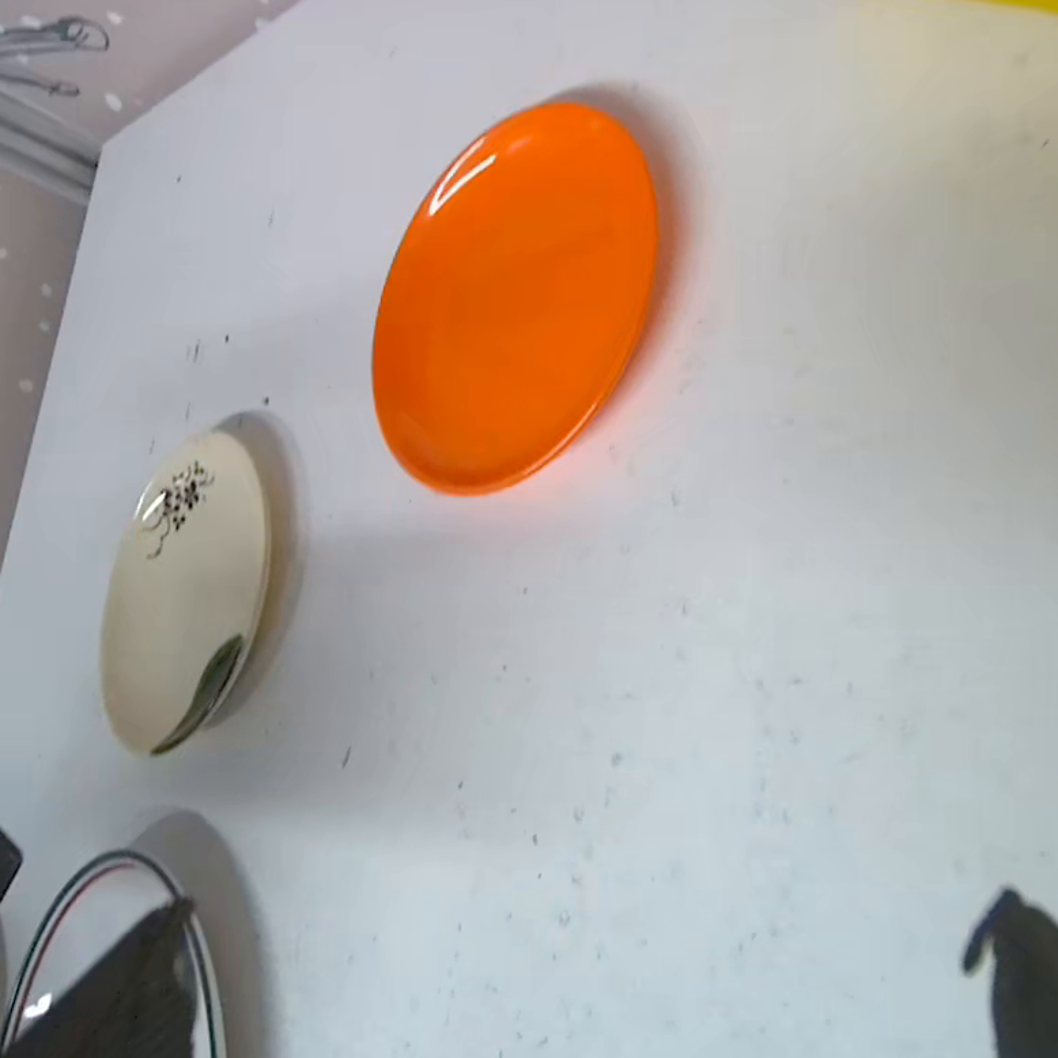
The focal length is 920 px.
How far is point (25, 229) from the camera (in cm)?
76.7
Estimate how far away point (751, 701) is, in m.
0.27
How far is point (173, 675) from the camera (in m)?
0.47
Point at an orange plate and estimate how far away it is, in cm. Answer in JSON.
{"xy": [521, 276], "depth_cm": 37.5}
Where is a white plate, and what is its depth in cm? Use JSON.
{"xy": [95, 894], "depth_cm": 43.1}
